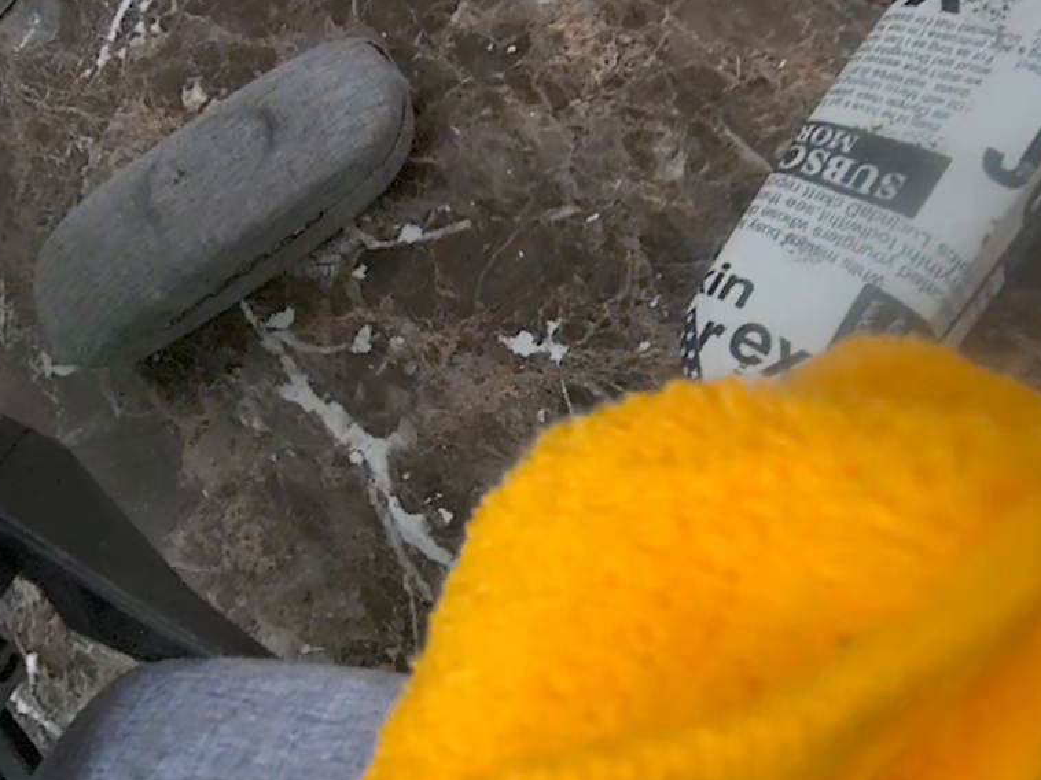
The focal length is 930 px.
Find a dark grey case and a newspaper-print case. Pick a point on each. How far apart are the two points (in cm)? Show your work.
Dark grey case: at (230, 205), depth: about 32.2 cm
Newspaper-print case: at (968, 129), depth: about 21.6 cm
Difference across the image: about 20.4 cm
Depth difference = 32.2 - 21.6 = 10.6 cm
Distance = sqrt(difference across the image^2 + depth difference^2) = sqrt(20.4^2 + 10.6^2) = 23.0 cm
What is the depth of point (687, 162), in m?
0.288
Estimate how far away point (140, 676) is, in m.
0.210
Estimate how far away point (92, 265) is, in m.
0.341
